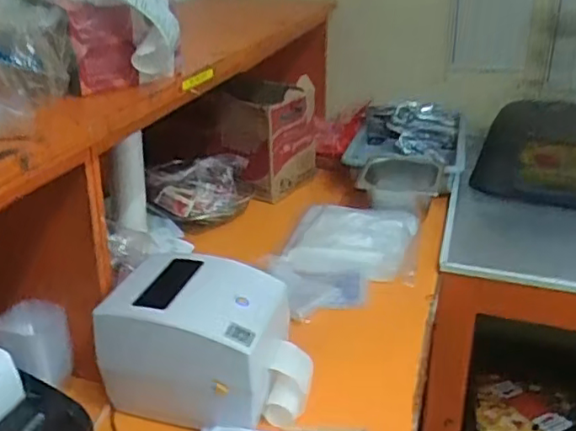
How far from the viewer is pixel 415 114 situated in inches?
66.33

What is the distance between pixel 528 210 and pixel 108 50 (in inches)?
40.04

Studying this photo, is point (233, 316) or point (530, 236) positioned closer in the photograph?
point (233, 316)

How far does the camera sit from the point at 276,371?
0.77 meters

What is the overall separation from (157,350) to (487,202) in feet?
2.90

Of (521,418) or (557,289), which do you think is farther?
(521,418)

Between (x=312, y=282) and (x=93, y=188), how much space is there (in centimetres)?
47.9

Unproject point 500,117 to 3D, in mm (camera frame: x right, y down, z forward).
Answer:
(577, -266, 1632)

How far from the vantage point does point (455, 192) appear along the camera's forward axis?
136.7 cm

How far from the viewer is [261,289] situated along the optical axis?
0.82m

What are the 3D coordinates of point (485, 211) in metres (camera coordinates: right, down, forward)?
(0.439, -0.008, 1.336)

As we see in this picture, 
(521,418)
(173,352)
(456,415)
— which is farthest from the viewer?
(521,418)

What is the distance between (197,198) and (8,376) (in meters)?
0.64

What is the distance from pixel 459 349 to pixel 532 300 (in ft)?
0.57

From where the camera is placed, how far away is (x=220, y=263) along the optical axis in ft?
2.76

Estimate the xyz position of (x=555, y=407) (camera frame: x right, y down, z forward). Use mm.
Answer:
(660, 475, 1484)

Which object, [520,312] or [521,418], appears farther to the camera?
[521,418]

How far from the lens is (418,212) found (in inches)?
51.52

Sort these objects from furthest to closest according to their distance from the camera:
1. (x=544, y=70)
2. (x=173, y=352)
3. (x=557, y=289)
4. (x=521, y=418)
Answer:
(x=544, y=70)
(x=521, y=418)
(x=557, y=289)
(x=173, y=352)

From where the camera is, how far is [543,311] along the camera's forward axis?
106.5 cm

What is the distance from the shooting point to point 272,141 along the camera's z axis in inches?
56.61

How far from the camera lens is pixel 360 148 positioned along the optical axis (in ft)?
5.21

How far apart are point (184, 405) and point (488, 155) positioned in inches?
45.70
